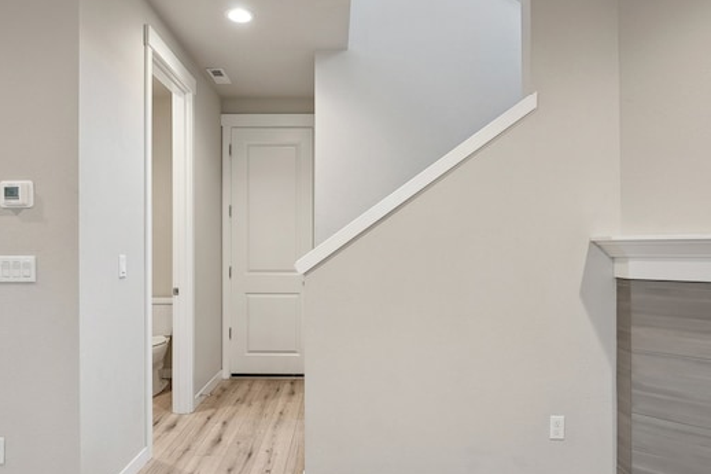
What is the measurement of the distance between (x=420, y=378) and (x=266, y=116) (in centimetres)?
311

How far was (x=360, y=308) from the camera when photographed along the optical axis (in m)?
2.46

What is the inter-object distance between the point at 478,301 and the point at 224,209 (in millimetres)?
2957

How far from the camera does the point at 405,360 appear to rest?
2.45 meters

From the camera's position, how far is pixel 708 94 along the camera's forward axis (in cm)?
222

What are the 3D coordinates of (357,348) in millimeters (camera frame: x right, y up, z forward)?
(9, -493, 2449)

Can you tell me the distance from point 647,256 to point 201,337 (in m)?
3.01

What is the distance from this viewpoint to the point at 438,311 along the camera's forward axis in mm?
2464

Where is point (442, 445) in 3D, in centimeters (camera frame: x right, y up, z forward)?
(39, -92, 245)

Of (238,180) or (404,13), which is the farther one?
(238,180)

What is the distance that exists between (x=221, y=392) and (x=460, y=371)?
2.50m

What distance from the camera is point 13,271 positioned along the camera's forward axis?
6.90 feet

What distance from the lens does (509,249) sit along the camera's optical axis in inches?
97.6

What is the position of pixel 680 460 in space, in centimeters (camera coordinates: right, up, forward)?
(128, -88, 220)

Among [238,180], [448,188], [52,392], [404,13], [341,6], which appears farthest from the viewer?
[238,180]

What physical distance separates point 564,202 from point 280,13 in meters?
1.85

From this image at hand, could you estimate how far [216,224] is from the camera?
4.66 meters

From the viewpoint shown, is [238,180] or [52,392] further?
[238,180]

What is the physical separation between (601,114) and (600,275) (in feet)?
2.34

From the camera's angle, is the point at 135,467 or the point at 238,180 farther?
the point at 238,180

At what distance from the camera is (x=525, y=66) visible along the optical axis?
263cm

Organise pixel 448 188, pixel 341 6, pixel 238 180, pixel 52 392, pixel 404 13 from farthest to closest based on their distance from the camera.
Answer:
pixel 238 180, pixel 404 13, pixel 341 6, pixel 448 188, pixel 52 392

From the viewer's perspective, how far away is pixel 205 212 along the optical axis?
4286mm
